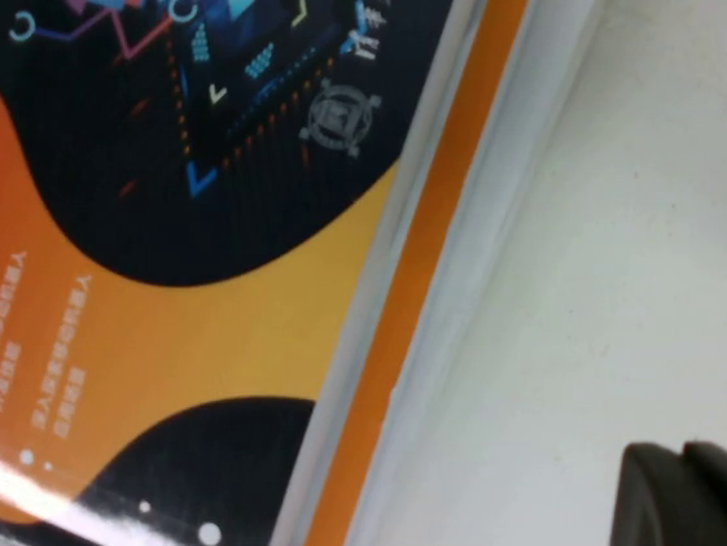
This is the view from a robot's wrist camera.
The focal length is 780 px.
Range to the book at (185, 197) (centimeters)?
16.3
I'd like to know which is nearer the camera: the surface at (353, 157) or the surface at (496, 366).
surface at (353, 157)
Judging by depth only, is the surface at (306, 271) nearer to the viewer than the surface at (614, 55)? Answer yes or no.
Yes.
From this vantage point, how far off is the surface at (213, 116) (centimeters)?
16.4
